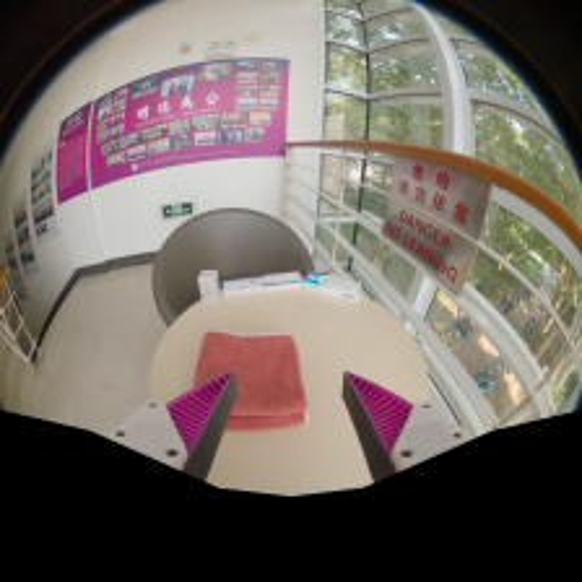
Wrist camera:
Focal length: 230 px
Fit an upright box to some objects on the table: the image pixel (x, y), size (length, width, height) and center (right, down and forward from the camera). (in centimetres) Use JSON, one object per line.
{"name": "red folded towel", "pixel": [271, 393], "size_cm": [18.3, 17.9, 4.6], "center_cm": [-7.3, 15.4, 37.0]}

